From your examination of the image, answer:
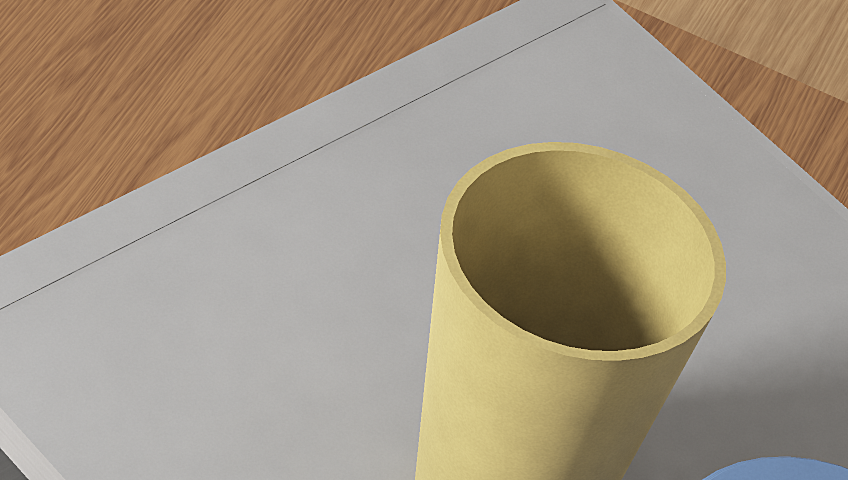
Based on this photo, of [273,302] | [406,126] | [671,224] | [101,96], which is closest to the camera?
[671,224]

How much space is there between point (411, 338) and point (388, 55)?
959 mm

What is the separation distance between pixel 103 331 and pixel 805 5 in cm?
241.5

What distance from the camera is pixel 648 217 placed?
30.97 inches

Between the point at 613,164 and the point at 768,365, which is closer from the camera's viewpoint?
the point at 613,164

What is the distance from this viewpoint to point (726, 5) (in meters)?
3.177

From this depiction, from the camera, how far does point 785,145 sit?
1821 millimetres

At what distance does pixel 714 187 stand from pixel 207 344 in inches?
6.81

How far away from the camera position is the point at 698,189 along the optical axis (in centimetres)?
92.6

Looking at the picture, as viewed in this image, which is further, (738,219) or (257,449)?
(738,219)

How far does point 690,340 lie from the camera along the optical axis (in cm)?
74.7

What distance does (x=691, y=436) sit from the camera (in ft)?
2.819

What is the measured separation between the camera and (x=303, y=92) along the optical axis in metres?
1.781

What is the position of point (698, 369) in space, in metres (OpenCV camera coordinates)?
(0.079, 0.037, 0.877)

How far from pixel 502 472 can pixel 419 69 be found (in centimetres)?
19.6

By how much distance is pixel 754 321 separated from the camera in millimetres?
893

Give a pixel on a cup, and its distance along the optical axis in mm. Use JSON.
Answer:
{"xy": [569, 284], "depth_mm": 810}

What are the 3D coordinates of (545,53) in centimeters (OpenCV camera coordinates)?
(3.8, -5.8, 95.4)
